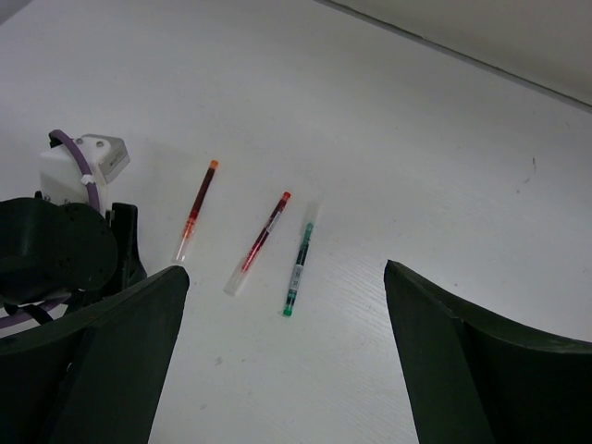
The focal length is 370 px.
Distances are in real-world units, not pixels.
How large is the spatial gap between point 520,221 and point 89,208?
457 millimetres

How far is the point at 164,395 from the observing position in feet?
1.246

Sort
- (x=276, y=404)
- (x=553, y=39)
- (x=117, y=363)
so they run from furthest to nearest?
(x=553, y=39)
(x=276, y=404)
(x=117, y=363)

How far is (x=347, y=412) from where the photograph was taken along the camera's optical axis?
0.369m

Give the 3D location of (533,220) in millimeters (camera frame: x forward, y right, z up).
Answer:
(442, 288, 5)

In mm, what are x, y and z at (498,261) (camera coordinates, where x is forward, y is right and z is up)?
(424, 234, -43)

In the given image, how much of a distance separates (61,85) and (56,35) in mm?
112

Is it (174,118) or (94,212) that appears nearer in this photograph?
(94,212)

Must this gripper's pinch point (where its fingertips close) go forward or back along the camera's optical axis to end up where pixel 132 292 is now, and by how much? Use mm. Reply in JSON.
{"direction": "back", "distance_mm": 39}

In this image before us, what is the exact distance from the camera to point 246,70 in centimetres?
54.8

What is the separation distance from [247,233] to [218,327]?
115mm

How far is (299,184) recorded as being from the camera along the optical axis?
0.471 metres

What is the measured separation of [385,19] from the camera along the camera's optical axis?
0.590m

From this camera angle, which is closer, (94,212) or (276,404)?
(94,212)

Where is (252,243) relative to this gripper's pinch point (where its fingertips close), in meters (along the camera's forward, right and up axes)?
(0.293, -0.050, -0.004)

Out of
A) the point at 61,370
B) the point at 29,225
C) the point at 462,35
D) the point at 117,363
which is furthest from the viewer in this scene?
the point at 462,35

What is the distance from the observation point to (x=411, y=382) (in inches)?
4.62

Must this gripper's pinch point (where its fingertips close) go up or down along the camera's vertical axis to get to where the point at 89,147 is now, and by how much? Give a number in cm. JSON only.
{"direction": "up", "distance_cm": 8.6}

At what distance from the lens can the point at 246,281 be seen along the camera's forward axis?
1.392 ft

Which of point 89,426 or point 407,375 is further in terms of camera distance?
point 407,375

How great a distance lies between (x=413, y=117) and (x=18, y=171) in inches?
21.53

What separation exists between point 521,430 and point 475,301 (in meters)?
0.383

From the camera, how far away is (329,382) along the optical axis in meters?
0.380

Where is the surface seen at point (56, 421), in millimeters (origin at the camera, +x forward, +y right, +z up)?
(70, -47, -38)

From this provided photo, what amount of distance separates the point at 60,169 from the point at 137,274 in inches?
5.44

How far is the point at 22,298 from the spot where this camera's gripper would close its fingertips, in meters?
0.185

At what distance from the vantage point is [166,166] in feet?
1.598
